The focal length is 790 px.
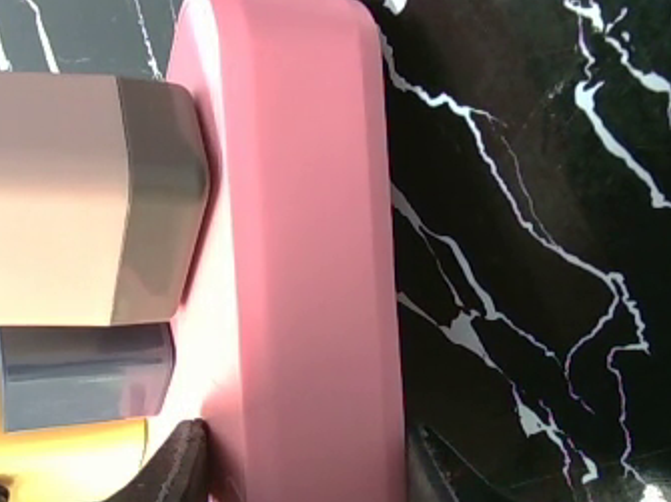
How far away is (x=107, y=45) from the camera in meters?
0.233

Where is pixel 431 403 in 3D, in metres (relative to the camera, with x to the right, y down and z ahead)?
(0.020, 0.032, 0.164)

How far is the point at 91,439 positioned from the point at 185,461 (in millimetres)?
72

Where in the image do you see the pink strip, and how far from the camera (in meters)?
(295,349), 0.125 meters

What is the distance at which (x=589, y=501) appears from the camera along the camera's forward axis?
138 mm

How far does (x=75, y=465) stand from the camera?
0.180 m

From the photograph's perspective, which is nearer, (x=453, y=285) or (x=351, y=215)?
(x=351, y=215)

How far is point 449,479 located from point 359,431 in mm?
21

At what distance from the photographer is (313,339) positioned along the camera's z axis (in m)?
0.125

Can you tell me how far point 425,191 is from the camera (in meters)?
0.150

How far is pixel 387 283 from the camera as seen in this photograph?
0.130 metres

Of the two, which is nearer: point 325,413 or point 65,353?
point 325,413

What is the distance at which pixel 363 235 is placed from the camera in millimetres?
128

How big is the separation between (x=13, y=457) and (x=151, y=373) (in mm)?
44

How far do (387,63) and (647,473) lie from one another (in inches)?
3.36

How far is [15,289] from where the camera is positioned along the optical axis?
0.425 ft

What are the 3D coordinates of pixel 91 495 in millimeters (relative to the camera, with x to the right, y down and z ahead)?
(-62, 62, 191)

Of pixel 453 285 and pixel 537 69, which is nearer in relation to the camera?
pixel 537 69
